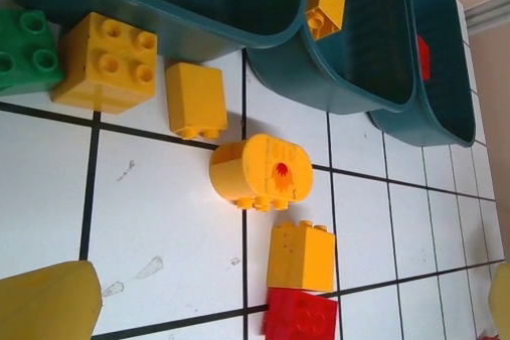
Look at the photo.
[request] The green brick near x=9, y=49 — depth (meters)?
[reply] The camera is 0.158 meters from the green brick near x=9, y=49.
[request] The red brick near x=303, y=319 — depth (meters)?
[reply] The camera is 0.248 meters from the red brick near x=303, y=319.
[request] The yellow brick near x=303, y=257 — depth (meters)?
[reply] The camera is 0.250 meters from the yellow brick near x=303, y=257.
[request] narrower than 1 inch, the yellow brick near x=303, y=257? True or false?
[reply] false
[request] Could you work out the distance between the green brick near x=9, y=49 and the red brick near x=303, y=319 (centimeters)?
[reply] That's roughly 21.2 centimeters.
